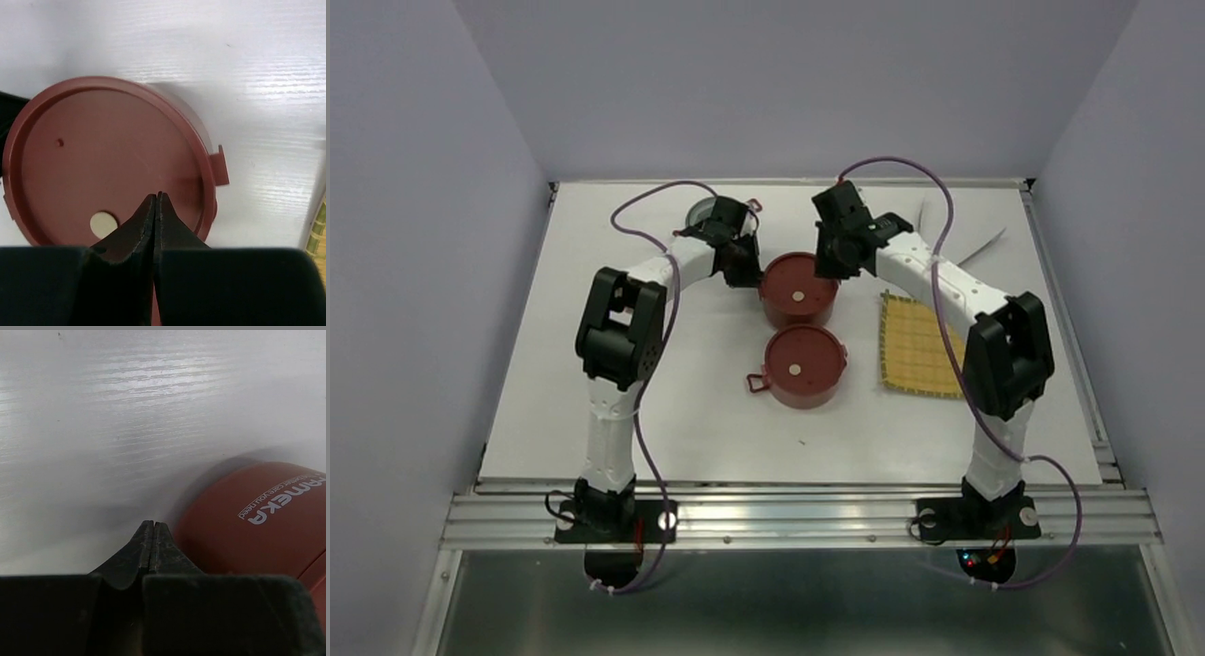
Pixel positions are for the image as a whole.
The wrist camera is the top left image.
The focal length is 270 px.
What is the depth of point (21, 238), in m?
0.321
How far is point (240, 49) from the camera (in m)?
0.226
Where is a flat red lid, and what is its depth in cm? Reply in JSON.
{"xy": [111, 157], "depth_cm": 17.6}
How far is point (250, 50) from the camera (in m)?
0.225
